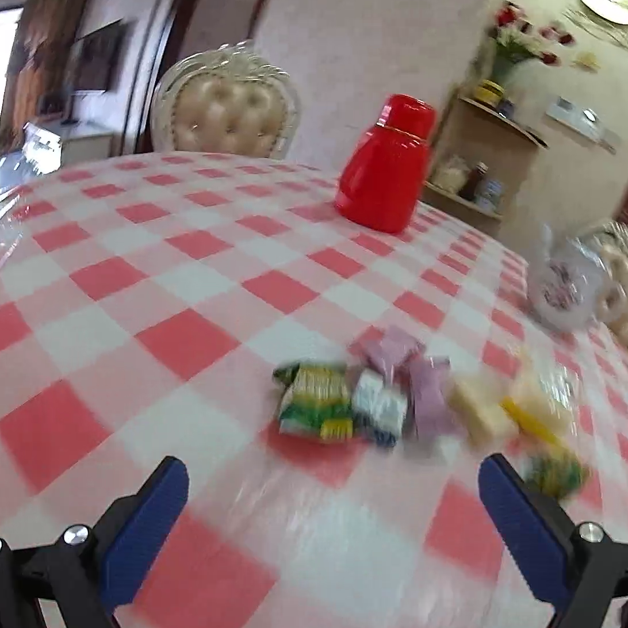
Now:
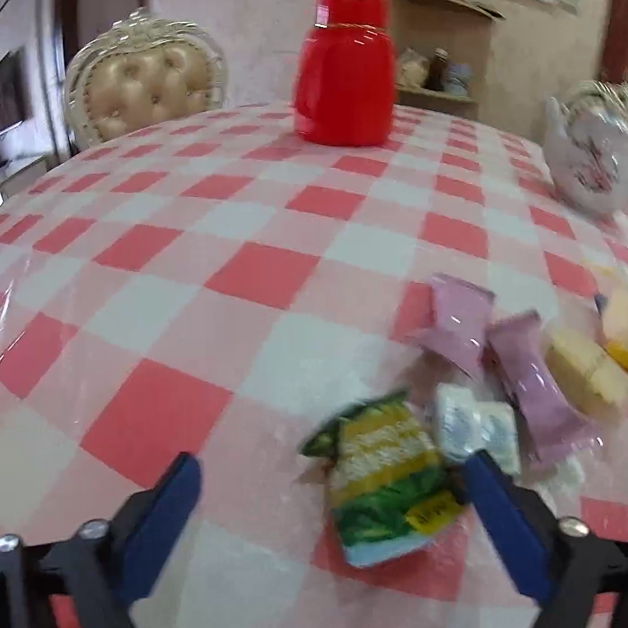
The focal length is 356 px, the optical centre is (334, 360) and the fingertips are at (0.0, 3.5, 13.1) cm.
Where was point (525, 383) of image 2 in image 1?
[422, 391]
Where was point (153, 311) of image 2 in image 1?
[202, 286]
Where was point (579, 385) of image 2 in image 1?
[466, 410]
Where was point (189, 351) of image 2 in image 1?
[220, 315]
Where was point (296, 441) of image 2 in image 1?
[271, 377]
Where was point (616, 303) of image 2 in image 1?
[522, 378]
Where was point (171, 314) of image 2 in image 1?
[214, 292]
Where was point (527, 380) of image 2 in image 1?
[424, 389]
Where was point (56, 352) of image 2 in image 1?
[128, 283]
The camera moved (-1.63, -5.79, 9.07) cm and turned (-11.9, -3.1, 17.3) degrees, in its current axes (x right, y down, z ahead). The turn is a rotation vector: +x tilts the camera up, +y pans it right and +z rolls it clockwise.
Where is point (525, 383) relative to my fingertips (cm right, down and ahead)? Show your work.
Same point in image 1: (422, 391)
Lens distortion: large, but it has little effect on this depth
Without the rotation = (422, 391) rotated by (11.9, 3.1, -17.3) degrees = (438, 286)
Shift in y = 286 − 383 = -97 px
Pixels from centre = 286 − 360 = -74 px
Depth = (focal length × move down − pixels from centre × move ahead) / shift = (356 × (-5.79) − (-74) × 9.07) / (-97) = (-2061.24 − (-671.18)) / (-97) = -1390.06 / (-97) = 14.3 cm
Right of the camera ≈ 8.6 cm
Down from the camera ≈ 1.1 cm
Offset = (right, down, depth) − fingertips = (8.6, 1.1, 14.3) − (0.0, 3.5, 13.1) = (8.6, -2.4, 1.2) cm
Between the fingers? no
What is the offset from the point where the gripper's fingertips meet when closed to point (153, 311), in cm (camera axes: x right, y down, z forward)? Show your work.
Same point in image 1: (202, 286)
Lens distortion: large, but it has little effect on this depth
Without the rotation = (202, 286) rotated by (11.9, 3.1, -17.3) degrees = (189, 250)
Shift in y = 250 − 311 = -61 px
Pixels from centre = 250 − 360 = -110 px
Depth = (focal length × move down − pixels from centre × move ahead) / shift = (356 × (-5.79) − (-110) × 9.07) / (-61) = (-2061.24 − (-997.7)) / (-61) = -1063.54 / (-61) = 17.4 cm
Right of the camera ≈ -9.9 cm
Down from the camera ≈ -2.6 cm
Offset = (right, down, depth) − fingertips = (-9.9, -2.6, 17.4) − (0.0, 3.5, 13.1) = (-9.9, -6.1, 4.3) cm
Between the fingers? no
